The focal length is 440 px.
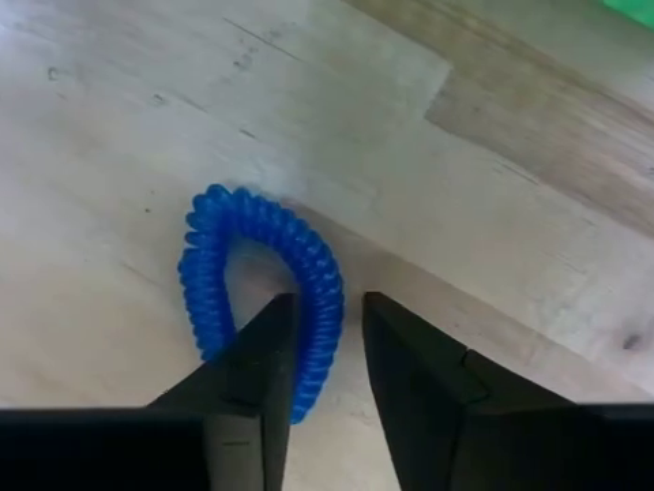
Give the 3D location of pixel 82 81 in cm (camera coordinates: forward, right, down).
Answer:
(10.0, -5.7, -3.9)

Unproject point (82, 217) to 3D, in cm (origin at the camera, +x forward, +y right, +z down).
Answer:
(10.7, -6.1, -0.7)

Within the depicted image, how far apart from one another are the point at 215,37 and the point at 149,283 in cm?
6.1

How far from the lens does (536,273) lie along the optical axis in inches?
4.36

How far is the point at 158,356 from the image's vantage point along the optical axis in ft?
0.377

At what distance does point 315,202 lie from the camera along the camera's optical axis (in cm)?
10.7

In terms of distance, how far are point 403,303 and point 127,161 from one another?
76mm

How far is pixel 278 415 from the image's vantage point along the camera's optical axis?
77 millimetres

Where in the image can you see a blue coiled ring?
(207, 273)

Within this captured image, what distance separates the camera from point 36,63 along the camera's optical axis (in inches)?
3.89

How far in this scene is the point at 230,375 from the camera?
0.067 m

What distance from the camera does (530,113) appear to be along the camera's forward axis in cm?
10.3

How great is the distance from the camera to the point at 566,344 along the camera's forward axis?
11.5 cm

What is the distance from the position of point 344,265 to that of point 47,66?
0.278 ft

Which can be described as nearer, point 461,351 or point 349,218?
point 461,351

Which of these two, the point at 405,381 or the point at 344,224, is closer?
the point at 405,381
